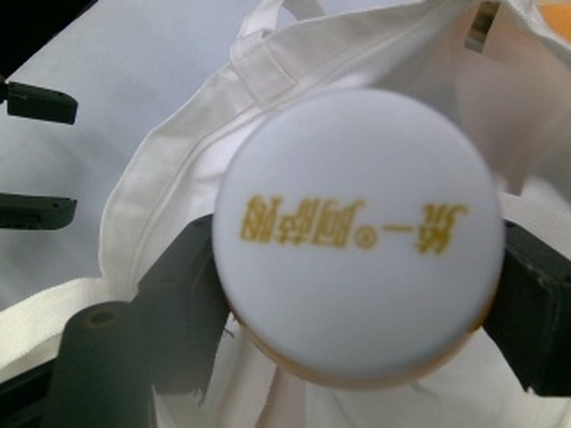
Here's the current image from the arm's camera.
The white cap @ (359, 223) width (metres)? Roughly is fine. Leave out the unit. 0.06
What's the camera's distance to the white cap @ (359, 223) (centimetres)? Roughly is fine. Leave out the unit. 7
